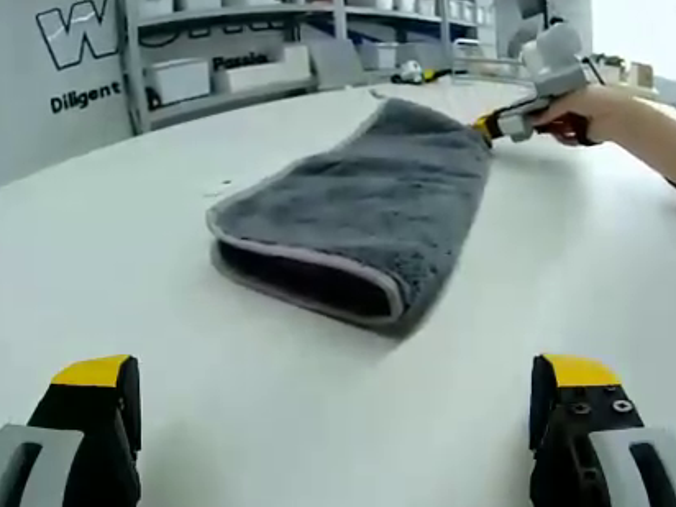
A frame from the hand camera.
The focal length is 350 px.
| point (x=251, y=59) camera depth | 245.5 cm |
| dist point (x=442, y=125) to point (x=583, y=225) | 22.5 cm |
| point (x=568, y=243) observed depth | 22.3 cm |
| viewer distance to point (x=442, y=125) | 40.0 cm |
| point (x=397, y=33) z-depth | 337.6 cm |
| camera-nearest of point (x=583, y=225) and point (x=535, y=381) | Point (x=535, y=381) |
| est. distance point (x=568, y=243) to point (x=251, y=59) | 286.3 cm |
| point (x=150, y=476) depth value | 10.6 cm |
